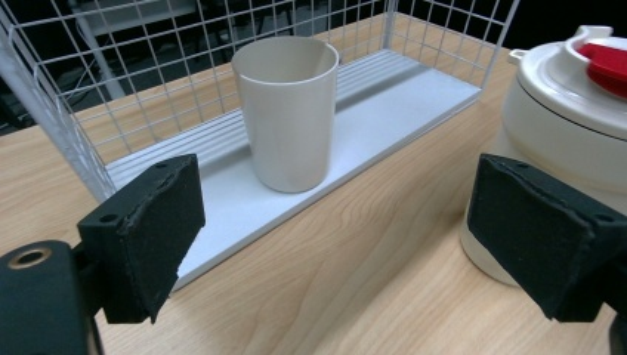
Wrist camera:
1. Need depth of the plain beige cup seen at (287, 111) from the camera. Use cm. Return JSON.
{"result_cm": 20.7}
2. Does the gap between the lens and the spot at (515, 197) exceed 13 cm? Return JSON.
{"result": false}
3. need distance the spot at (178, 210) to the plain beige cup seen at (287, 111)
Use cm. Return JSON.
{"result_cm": 13.5}
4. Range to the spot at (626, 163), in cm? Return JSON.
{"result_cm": 14.0}
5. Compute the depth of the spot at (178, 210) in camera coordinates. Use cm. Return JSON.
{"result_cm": 8.5}
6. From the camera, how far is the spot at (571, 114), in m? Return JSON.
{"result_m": 0.144}
